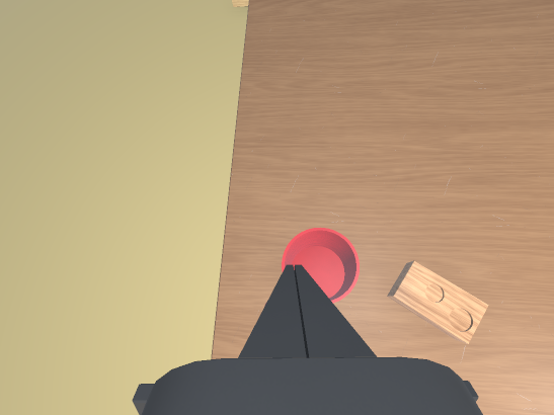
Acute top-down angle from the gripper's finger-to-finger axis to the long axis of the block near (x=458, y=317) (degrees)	35 degrees
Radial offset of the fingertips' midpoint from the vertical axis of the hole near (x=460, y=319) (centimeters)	18.1cm
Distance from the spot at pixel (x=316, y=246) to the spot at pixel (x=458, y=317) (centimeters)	18.1cm
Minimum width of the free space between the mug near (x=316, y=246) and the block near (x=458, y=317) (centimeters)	5.3cm
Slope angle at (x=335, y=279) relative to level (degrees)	0 degrees
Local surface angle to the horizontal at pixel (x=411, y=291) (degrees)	0 degrees
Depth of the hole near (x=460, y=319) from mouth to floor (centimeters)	0.4cm
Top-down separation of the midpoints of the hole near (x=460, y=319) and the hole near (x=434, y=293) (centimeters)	3.8cm
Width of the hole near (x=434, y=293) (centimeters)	2.1cm
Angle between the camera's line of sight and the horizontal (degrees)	70 degrees
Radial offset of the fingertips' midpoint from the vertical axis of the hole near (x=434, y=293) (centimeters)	15.4cm
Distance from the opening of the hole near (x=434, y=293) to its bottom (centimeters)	0.4cm
